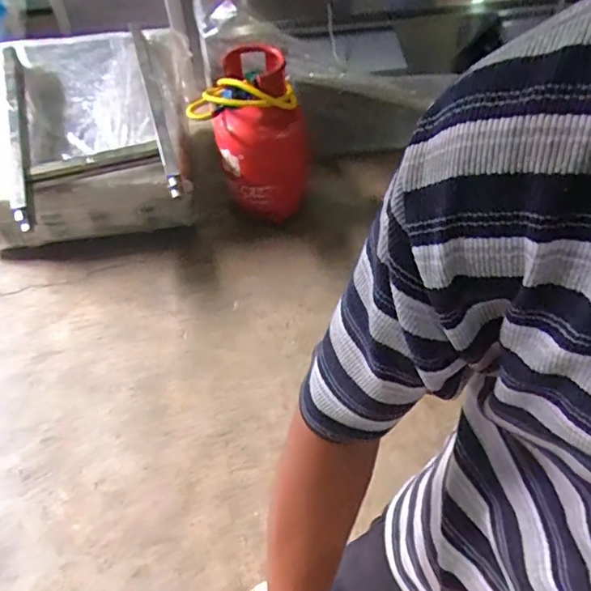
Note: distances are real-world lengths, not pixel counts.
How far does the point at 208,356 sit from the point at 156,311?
27.8cm

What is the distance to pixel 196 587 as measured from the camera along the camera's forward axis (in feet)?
4.26

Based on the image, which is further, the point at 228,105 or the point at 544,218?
the point at 228,105

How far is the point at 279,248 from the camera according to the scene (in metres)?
1.99

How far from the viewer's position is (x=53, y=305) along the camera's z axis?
187.3 cm

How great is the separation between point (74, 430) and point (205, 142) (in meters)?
1.15

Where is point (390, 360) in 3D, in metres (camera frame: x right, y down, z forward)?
(0.060, 0.041, 0.327)

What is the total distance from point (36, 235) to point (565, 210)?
6.283ft

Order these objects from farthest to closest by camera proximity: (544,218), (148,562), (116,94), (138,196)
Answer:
(116,94), (138,196), (148,562), (544,218)

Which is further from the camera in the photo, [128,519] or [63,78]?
[63,78]

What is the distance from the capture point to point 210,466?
57.69 inches

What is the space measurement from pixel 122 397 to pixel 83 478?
0.26 metres

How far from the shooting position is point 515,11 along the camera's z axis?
199.3 cm

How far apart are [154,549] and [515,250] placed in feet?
4.54

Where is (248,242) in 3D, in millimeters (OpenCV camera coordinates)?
(-182, -204, 1995)

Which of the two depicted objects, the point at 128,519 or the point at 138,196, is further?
the point at 138,196

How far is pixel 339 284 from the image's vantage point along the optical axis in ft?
6.00

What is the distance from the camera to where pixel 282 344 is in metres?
1.70

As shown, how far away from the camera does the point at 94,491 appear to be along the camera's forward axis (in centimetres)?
144.0

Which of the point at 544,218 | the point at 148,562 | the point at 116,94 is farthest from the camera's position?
the point at 116,94

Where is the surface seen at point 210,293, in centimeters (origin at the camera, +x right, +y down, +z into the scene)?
(-30.6, -0.7, 187.5)

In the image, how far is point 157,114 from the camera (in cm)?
166.8

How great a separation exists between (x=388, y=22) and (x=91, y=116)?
1171mm
